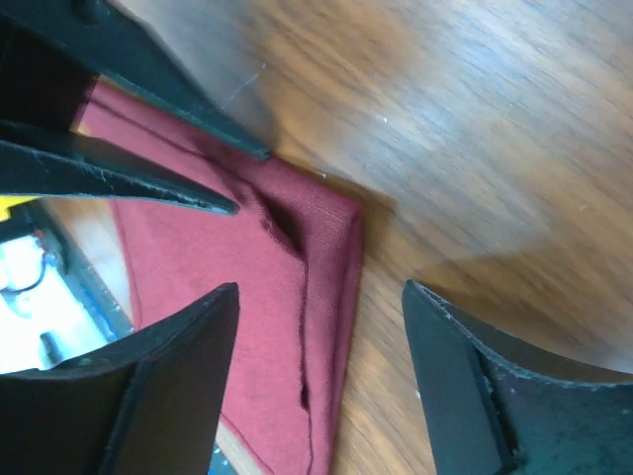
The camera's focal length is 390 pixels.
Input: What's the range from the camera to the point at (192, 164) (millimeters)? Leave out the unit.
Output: 212
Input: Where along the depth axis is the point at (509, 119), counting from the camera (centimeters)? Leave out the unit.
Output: 10.7
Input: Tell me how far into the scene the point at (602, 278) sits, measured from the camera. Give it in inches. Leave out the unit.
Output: 4.2
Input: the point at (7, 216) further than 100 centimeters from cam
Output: No
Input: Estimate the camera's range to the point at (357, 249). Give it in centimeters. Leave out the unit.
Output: 15.9
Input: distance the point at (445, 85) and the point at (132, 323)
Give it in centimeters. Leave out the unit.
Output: 41.7
